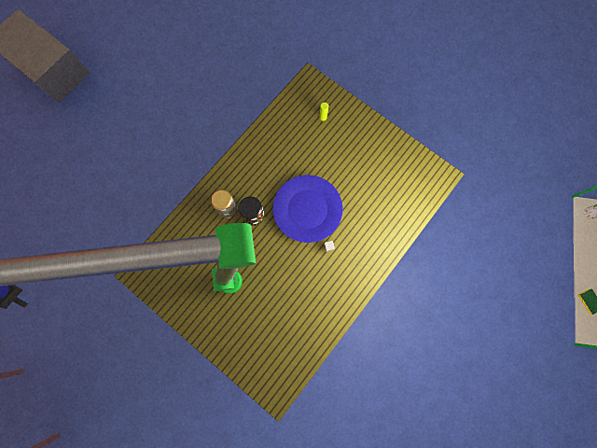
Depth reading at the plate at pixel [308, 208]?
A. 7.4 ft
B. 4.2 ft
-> B.
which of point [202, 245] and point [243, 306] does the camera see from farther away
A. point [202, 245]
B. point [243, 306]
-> B.
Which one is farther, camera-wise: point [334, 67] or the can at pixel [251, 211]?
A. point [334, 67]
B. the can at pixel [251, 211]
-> A.
